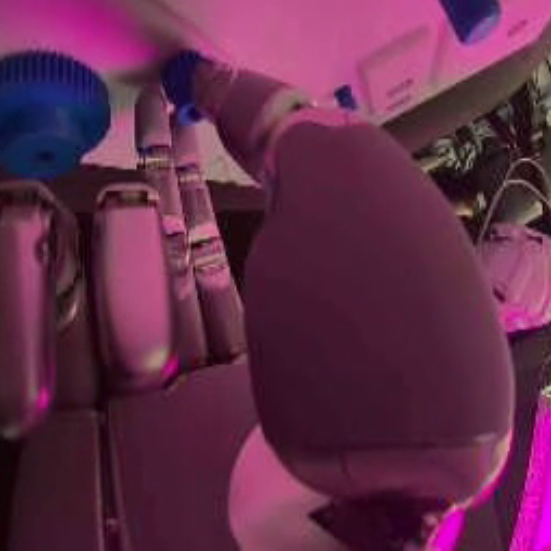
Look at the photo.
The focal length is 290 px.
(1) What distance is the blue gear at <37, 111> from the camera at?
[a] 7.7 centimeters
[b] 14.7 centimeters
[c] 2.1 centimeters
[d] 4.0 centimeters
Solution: a
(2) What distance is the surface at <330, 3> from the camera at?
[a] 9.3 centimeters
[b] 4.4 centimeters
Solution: a
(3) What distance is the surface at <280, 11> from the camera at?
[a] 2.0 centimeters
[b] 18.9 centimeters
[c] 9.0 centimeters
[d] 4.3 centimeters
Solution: c
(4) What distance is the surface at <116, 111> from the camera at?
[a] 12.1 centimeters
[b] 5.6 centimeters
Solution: a
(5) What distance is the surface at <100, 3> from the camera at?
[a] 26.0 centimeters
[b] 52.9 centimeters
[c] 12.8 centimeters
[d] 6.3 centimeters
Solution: d
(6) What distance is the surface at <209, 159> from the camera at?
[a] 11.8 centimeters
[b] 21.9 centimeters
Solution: b
